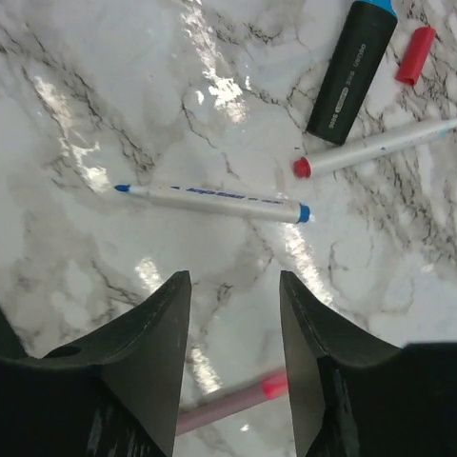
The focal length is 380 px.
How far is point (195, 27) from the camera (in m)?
0.206
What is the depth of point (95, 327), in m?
0.227
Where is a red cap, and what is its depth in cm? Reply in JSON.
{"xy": [422, 40], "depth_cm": 21.1}
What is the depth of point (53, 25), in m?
0.199
